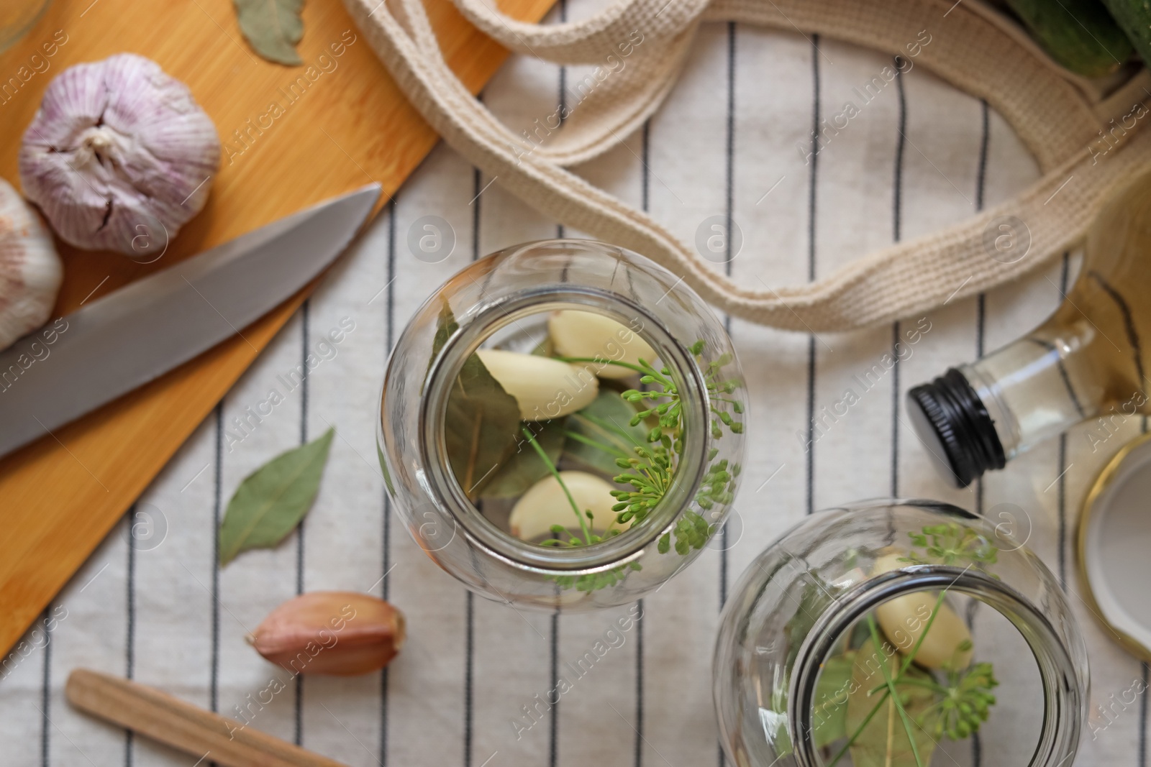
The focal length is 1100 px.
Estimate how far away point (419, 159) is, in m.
0.336
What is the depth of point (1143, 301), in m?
0.309
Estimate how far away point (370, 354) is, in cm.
33.7
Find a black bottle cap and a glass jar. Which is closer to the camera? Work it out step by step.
Black bottle cap: pixel (955, 428), depth ≈ 31.3 cm
Glass jar: pixel (606, 364), depth ≈ 28.4 cm
Depths: 28.4 < 31.3
Closer: glass jar
